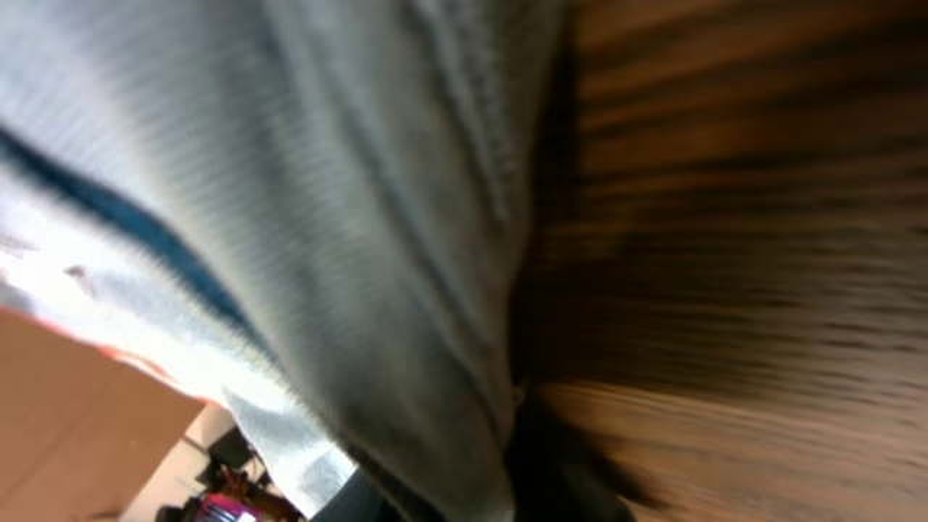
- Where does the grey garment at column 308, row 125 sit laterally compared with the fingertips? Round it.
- I need to move sideways to line up with the grey garment at column 308, row 125, and the move is 2 cm left.
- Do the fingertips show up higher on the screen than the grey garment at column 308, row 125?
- No.
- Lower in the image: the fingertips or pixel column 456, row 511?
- In the image, pixel column 456, row 511 appears lower than the fingertips.
